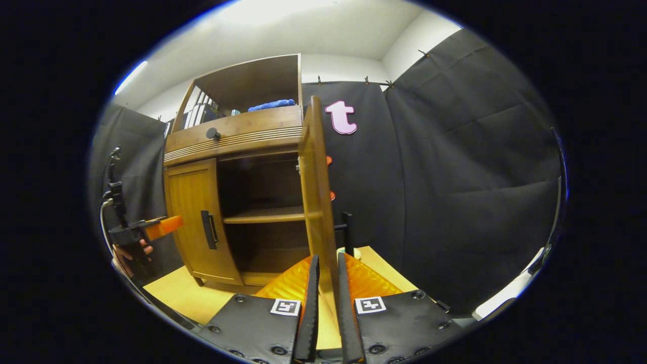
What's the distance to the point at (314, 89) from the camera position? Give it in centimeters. 111.8 cm
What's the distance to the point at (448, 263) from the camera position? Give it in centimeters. 66.5 cm
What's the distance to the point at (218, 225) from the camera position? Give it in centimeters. 45.2 cm
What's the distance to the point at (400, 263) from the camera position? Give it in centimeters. 104.6 cm
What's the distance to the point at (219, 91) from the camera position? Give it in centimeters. 68.2 cm
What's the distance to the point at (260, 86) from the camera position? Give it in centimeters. 73.7 cm
